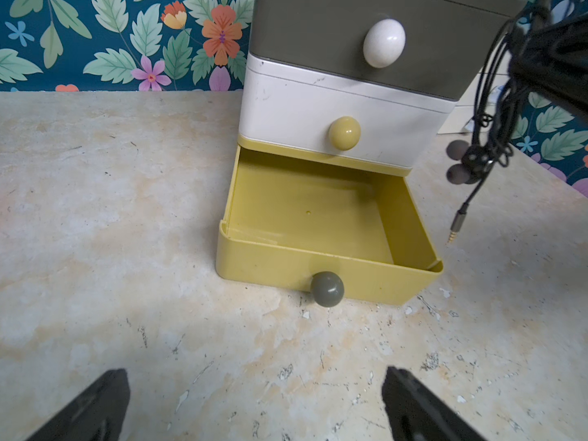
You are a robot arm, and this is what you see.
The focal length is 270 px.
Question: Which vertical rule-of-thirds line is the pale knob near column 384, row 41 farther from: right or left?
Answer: left

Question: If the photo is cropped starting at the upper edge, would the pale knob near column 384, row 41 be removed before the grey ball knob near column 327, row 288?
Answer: yes

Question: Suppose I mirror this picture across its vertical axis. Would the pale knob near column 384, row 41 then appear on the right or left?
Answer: left

